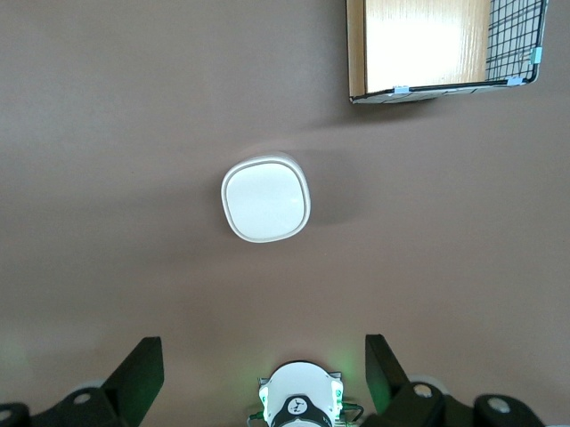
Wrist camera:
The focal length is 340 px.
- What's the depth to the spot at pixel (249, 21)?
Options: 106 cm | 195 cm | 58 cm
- 58 cm
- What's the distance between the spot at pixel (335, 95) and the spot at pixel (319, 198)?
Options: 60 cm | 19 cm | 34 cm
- 19 cm
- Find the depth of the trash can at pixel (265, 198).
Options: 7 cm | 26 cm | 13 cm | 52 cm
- 52 cm
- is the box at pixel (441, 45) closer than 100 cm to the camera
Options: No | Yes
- Yes
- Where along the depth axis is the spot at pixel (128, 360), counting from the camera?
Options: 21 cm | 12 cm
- 12 cm
